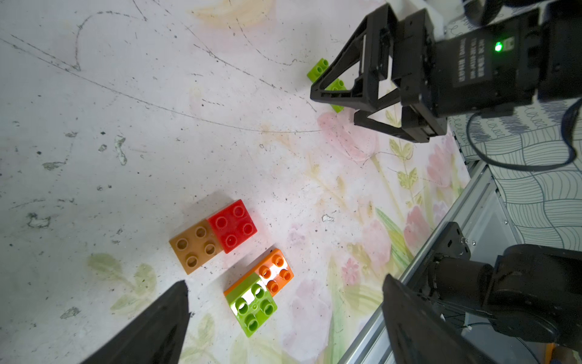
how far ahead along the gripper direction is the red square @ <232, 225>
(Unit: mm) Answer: 76 millimetres or so.
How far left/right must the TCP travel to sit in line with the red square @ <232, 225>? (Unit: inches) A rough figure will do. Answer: Best guess: 2 inches left.
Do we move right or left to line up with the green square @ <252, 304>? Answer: Easy: left.
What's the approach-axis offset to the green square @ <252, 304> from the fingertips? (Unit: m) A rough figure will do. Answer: Around 0.05 metres forward.
